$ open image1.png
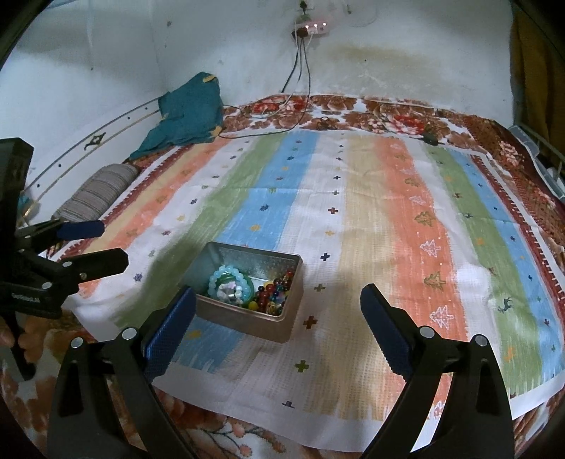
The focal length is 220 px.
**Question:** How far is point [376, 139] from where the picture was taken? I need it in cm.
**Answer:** 64.9cm

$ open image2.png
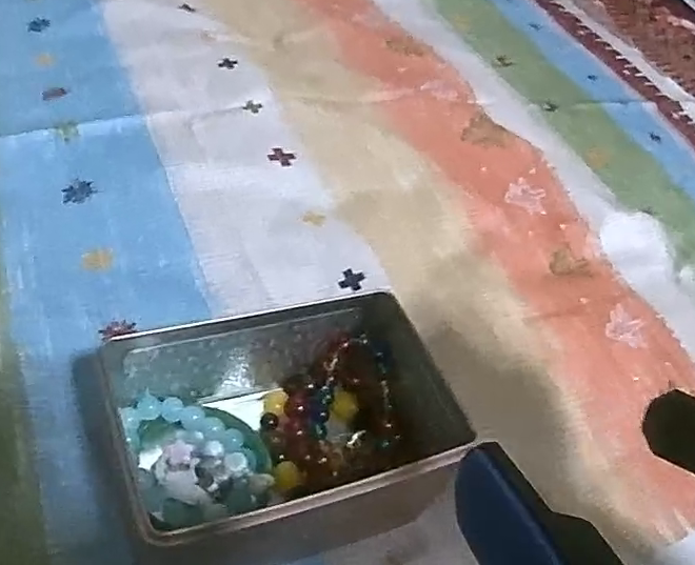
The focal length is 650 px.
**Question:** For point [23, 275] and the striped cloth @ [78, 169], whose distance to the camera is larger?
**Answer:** the striped cloth @ [78, 169]

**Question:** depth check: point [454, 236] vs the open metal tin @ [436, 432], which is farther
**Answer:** point [454, 236]

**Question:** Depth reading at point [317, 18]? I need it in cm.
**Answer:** 60.6cm

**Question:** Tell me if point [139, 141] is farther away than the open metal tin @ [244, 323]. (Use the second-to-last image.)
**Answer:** yes

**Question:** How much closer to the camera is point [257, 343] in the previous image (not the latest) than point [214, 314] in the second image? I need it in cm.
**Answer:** 11.0cm

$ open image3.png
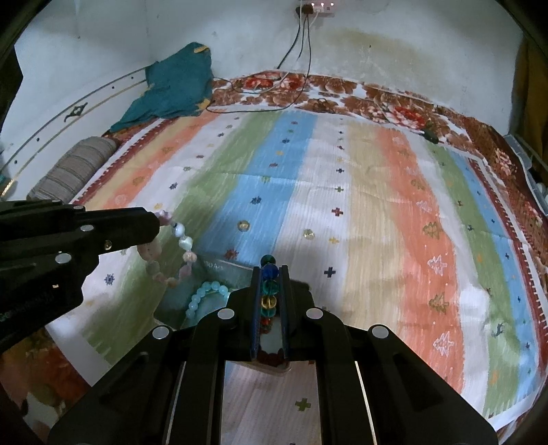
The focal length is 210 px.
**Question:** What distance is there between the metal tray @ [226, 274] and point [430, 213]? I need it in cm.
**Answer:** 38.3cm

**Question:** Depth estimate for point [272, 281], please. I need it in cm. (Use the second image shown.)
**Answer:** 37.6cm

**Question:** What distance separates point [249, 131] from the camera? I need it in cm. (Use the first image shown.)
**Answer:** 83.1cm

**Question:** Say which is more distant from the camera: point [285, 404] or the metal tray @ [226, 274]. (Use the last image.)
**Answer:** the metal tray @ [226, 274]

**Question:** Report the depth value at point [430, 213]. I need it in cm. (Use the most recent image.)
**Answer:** 33.2cm

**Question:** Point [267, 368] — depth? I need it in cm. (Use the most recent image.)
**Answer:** 14.7cm

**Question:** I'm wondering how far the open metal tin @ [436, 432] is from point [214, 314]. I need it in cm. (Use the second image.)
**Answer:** 14.1cm

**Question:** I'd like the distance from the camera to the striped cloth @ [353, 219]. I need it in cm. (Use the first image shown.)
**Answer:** 38.6cm

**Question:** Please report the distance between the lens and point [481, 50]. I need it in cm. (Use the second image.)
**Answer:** 66.6cm

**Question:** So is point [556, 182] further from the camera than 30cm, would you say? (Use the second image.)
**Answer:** yes

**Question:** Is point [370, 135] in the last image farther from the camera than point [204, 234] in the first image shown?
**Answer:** yes

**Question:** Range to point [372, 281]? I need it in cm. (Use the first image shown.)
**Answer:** 29.0cm

